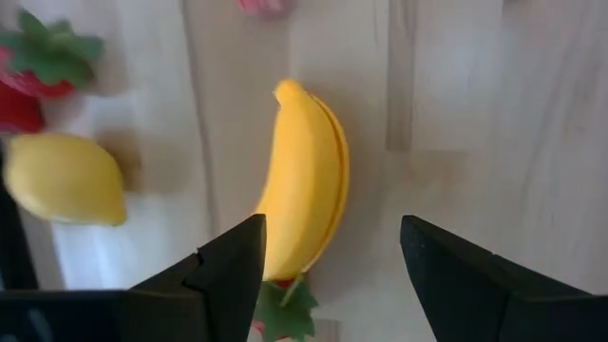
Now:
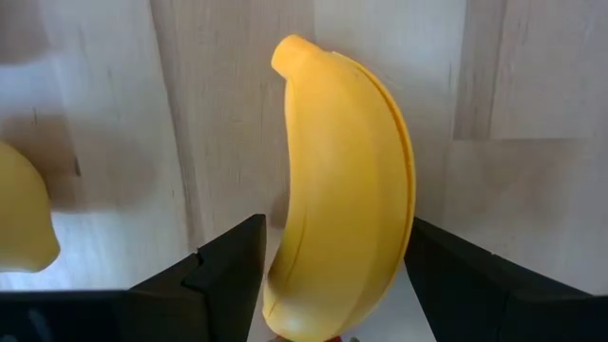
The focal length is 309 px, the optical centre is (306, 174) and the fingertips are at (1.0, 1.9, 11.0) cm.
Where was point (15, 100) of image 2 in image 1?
[107, 119]
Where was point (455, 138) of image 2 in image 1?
[388, 149]
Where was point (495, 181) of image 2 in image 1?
[416, 181]
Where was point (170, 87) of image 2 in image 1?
[200, 114]
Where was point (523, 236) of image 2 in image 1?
[441, 220]
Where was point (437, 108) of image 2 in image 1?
[374, 128]
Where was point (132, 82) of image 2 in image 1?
[176, 109]
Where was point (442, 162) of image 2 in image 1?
[380, 166]
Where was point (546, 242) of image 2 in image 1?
[458, 225]
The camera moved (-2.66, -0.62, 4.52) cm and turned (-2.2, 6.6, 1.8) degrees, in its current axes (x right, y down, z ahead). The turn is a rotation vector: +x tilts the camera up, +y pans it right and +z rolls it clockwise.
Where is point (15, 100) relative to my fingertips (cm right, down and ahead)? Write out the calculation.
In image 1: (107, 119)
Lens distortion: small
With the camera's turn undone = (107, 119) rotated by (2.2, -6.6, -1.8) degrees = (48, 109)
Parallax in x = 48 - 15 = 33 px
Pixels from centre = 48 - 306 = -258 px
Depth = (focal length * move right - pixels from centre * move ahead) / parallax = (309 * (-2.66) - (-258) * 4.52) / 33 = (-821.94 - (-1166.16)) / 33 = 344.22 / 33 = 10.4 cm
Right of the camera = (x - centre x) * depth / focal length = (15 - 306) * 10.4 / 309 = -9.8 cm
Down from the camera = (y - centre y) * depth / focal length = (100 - 174) * 10.4 / 309 = -2.5 cm
From the fingertips = (right, down, depth) - fingertips = (-9.8, -2.5, 10.4) - (1.0, 1.9, 11.0) = (-10.8, -4.4, -0.6) cm
Between the fingers? no
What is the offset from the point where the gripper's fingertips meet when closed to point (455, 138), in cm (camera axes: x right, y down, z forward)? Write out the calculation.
In image 1: (388, 149)
Lens distortion: small
With the camera's turn undone = (388, 149) rotated by (2.2, -6.6, -1.8) degrees = (350, 136)
Parallax in x = 350 - 455 = -105 px
Pixels from centre = 350 - 306 = 44 px
Depth = (focal length * move right - pixels from centre * move ahead) / parallax = (309 * (-2.66) - 44 * 4.52) / (-105) = (-821.94 - 198.88) / (-105) = -1020.82 / (-105) = 9.7 cm
Right of the camera = (x - centre x) * depth / focal length = (455 - 306) * 9.7 / 309 = 4.7 cm
Down from the camera = (y - centre y) * depth / focal length = (138 - 174) * 9.7 / 309 = -1.1 cm
From the fingertips = (right, down, depth) - fingertips = (4.7, -1.1, 9.7) - (1.0, 1.9, 11.0) = (3.7, -3.0, -1.3) cm
Between the fingers? no
